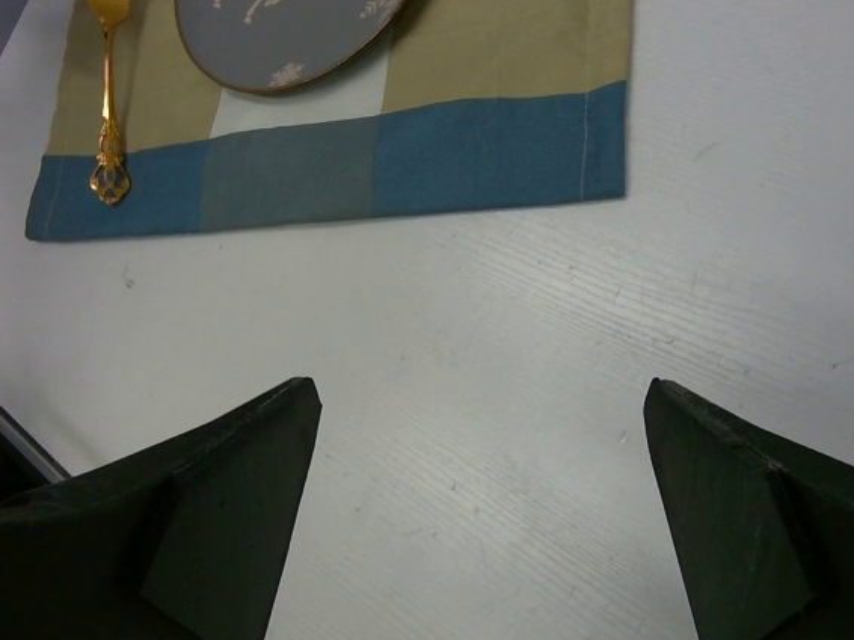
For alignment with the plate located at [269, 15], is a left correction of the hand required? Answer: yes
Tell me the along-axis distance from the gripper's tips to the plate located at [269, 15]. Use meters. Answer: 0.339 meters
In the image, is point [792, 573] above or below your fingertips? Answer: below
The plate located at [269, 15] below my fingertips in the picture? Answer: no
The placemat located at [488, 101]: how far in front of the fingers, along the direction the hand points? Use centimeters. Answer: 22.8 centimeters
